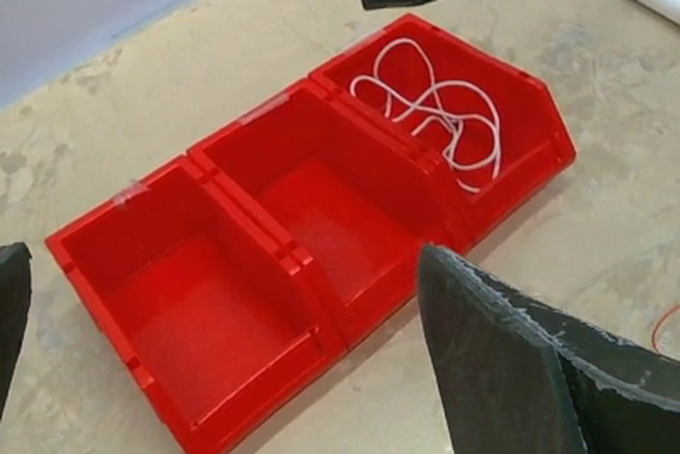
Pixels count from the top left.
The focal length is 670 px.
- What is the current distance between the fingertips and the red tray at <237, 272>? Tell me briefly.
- The red tray at <237, 272> is 37.1 centimetres away.
